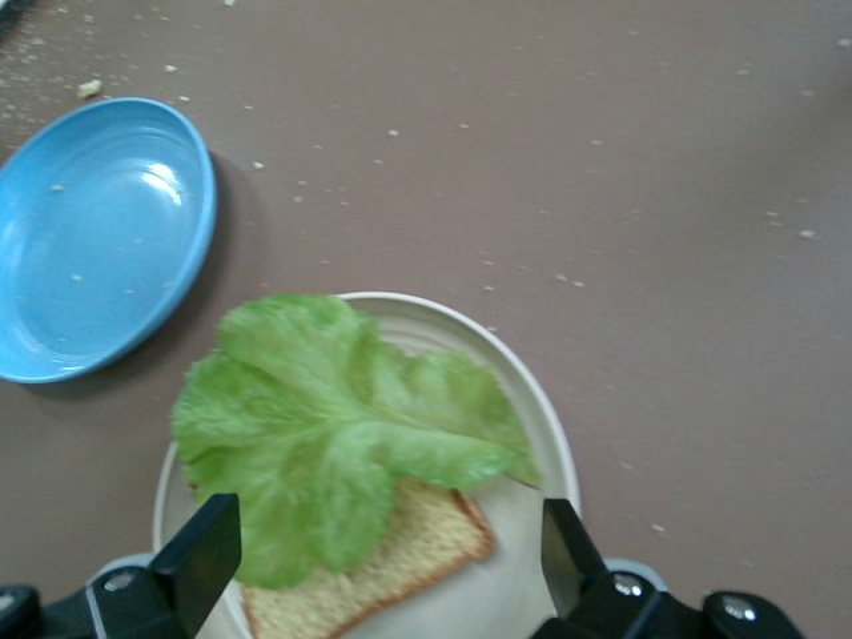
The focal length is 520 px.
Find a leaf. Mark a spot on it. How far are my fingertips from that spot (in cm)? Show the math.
Where the fingertips would meet: at (395, 509), depth ≈ 16.4 cm
Leaf: at (328, 427), depth ≈ 22.2 cm
Forward = object depth - fingertip depth = 22.2 - 16.4 = 5.8 cm
Right of the fingertips ≈ -3.3 cm
Down from the fingertips ≈ -1.4 cm
Total distance = √(forward² + right² + down²) = √(5.8² + (-3.3)² + (-1.4)²) = 6.8 cm
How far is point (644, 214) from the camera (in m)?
0.260
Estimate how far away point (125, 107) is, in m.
0.356
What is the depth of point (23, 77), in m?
0.444
